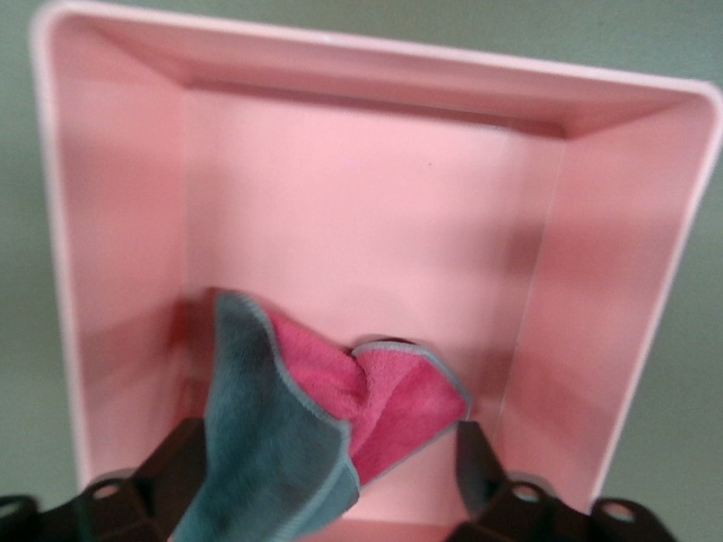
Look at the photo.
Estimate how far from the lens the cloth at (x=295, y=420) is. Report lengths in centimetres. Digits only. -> 25.9
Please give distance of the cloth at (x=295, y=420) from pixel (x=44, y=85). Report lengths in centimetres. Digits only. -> 20.0
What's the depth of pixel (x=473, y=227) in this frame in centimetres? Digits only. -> 26.7
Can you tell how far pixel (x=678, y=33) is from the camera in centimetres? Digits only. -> 23.6
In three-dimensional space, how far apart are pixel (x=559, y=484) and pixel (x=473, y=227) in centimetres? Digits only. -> 14.9
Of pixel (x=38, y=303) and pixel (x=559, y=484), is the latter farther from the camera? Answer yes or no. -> no
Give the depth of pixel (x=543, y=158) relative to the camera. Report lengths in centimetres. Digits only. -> 25.5
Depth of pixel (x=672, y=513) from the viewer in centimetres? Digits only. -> 33.6
